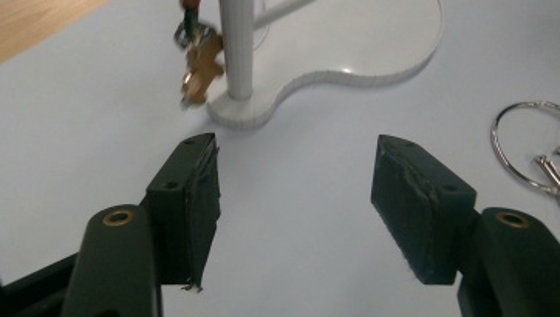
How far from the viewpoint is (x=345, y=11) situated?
31.0 cm

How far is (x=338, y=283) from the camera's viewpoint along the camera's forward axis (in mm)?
231

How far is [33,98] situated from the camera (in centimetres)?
26.2

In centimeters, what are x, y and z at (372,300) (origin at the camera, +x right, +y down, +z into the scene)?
(6.3, 9.8, 22.9)

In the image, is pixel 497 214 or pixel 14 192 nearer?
pixel 497 214

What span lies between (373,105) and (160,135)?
0.177m

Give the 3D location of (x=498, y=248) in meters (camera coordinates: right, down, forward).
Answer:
(0.043, 0.018, 0.065)

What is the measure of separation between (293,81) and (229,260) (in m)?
0.150

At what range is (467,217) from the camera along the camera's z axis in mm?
77

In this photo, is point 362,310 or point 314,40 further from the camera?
point 314,40

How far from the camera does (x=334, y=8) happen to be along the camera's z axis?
1.018 ft

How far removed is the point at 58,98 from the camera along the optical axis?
0.867ft

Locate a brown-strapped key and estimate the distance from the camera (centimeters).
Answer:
[200,62], 22.0 centimeters

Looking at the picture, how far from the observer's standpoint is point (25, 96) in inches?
10.34

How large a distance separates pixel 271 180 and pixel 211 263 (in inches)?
2.91

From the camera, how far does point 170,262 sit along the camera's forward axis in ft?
0.258

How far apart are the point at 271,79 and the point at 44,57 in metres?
0.191

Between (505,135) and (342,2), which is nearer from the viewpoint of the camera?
(505,135)
